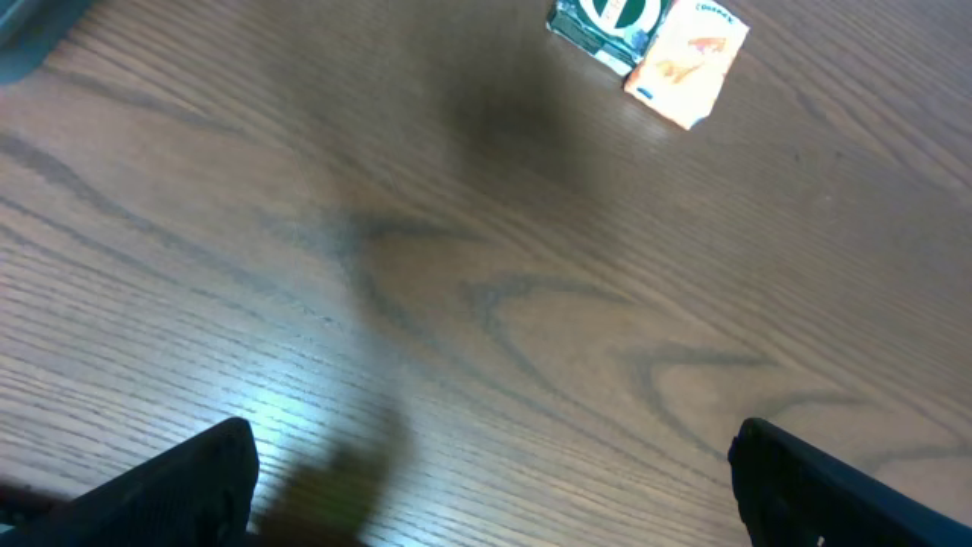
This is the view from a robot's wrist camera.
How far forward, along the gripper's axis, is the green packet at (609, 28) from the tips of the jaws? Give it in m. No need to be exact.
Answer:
0.26
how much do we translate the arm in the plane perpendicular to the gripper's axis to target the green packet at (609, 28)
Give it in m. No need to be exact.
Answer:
right: 0.07 and up: 0.08
